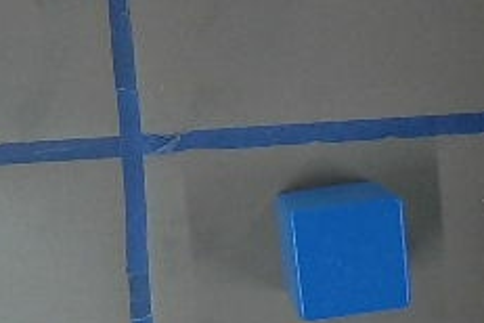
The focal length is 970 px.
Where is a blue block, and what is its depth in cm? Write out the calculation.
Pixel: (344, 246)
Edges: (284, 258), (405, 242)
Size in the image = sqrt((405 - 284)^2 + (258 - 242)^2) = 122 px
Actual size: about 5.1 cm
Distance from the camera = focal length * actual size / size in the image = 970 * 5.1 / 122 = 40.5 cm
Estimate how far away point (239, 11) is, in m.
0.444
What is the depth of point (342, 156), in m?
0.457
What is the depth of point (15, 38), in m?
0.443
